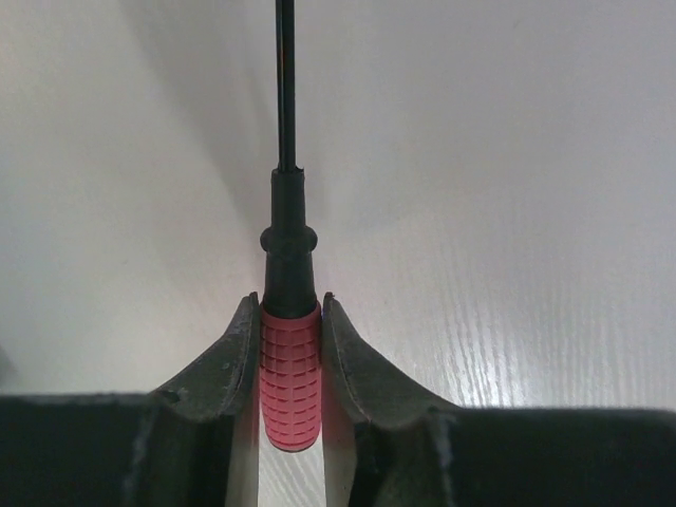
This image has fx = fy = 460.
- How far apart are the point at 340,189 and the point at 377,198 in real space, point to point?
(a) 56mm (b) 28mm (c) 14mm
- (c)
- How far is the point at 340,189 from where the picture was taken?
(a) 163mm (b) 253mm (c) 105mm
- (a)
- If I drew a straight line from the point at 64,110 to the point at 190,220, how long would it be?
(a) 94mm (b) 56mm
- (b)
- Which is closest to the camera between the point at 554,20 and the point at 190,220?
(a) the point at 554,20 (b) the point at 190,220
- (a)
